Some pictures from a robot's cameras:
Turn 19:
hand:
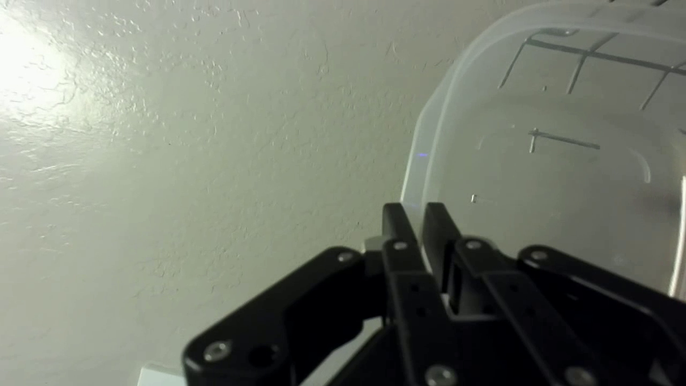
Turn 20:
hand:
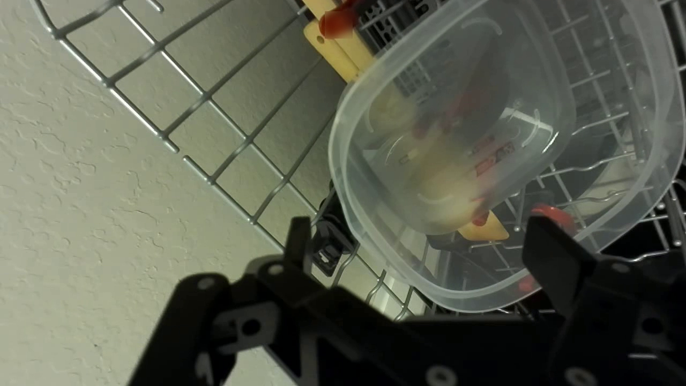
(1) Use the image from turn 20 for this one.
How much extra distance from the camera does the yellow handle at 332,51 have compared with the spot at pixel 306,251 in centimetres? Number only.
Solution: 21.5
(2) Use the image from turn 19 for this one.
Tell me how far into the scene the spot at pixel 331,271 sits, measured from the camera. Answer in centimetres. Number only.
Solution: 11.5
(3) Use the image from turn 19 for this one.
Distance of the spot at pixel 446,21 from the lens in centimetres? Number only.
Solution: 50.8
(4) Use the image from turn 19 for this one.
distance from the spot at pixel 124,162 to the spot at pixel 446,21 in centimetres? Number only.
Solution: 45.4
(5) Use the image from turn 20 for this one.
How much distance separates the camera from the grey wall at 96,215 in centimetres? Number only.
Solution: 32.1
